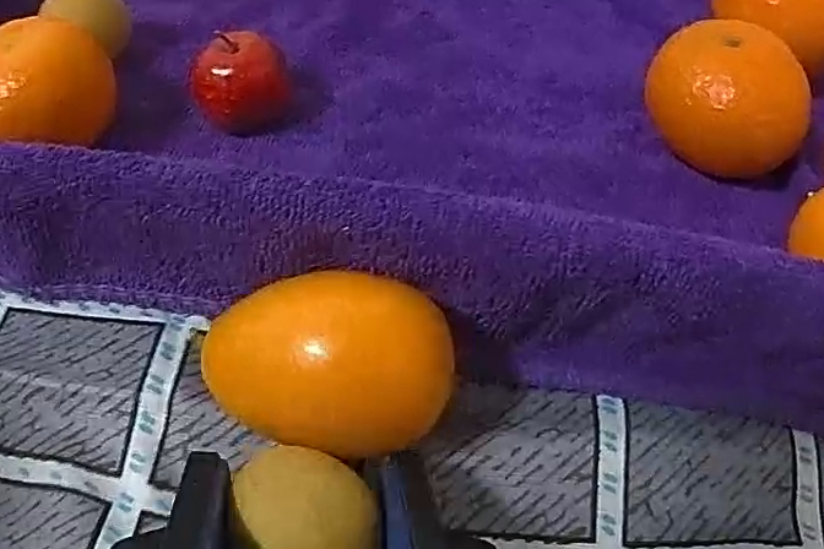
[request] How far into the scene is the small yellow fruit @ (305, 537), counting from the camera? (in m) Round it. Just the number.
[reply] 0.10
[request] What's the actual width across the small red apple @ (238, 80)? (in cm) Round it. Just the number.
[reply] 2
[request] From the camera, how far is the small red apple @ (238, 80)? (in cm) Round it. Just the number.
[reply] 17
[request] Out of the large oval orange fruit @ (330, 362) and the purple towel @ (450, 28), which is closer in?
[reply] large oval orange fruit
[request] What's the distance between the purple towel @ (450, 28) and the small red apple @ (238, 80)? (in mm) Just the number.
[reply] 72
